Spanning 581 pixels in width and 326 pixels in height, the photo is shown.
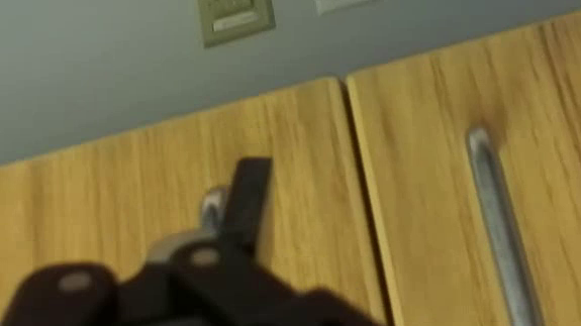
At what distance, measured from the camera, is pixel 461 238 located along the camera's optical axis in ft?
0.702

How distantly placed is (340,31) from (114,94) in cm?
22.3

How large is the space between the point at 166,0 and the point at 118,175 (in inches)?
18.49

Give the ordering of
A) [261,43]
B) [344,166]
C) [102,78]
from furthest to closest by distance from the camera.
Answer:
[102,78] → [261,43] → [344,166]

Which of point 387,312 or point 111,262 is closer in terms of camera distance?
point 387,312

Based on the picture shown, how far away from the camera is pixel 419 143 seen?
224 millimetres

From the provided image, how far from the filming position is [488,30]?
0.588 metres

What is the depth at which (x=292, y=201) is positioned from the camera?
0.235m

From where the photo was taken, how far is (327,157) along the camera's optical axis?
23.3 cm

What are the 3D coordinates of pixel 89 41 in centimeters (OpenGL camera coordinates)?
(-19.4, 11.8, -71.8)

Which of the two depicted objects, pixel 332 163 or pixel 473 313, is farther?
pixel 332 163

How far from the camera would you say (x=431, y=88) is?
0.226 metres

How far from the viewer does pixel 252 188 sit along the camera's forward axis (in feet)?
0.465

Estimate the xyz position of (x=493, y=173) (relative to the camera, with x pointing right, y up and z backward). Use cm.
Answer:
(5.1, -0.2, -18.6)

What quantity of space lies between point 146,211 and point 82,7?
1.736 ft

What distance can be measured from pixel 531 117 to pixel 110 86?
54.6cm

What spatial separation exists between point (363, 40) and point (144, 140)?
39.4 centimetres

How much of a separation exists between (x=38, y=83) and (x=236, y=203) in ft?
2.109

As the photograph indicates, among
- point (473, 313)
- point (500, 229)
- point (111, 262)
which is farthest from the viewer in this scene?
point (111, 262)

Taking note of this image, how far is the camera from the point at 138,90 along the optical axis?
69.1cm

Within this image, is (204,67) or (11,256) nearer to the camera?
(11,256)

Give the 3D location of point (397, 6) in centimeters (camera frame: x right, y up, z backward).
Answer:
(9.1, 13.4, -62.0)

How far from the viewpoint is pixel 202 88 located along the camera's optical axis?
67.0 centimetres
